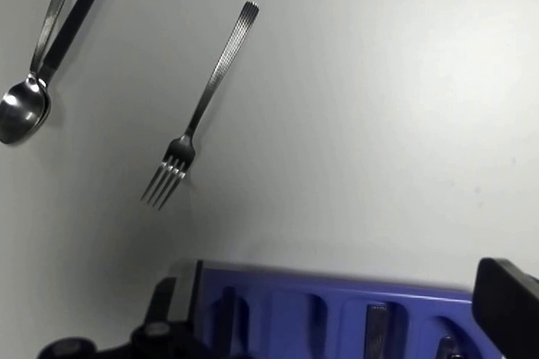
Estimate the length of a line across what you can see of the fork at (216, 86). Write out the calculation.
Physical span ≈ 20.2 cm
Edges: (152, 206), (258, 9)
Apparent span = sqrt((258 - 152)^2 + (206 - 9)^2) = 224 px
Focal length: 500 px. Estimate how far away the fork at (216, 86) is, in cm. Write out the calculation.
Distance from the camera = focal length * physical span / apparent span = 500 * 20.2 / 224 = 45.1 cm
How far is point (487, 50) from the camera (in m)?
0.41
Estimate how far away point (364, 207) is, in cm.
44.7
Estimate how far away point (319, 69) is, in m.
0.43
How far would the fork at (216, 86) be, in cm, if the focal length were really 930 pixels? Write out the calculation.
Distance from the camera = focal length * physical span / apparent span = 930 * 20.2 / 224 = 83.9 cm
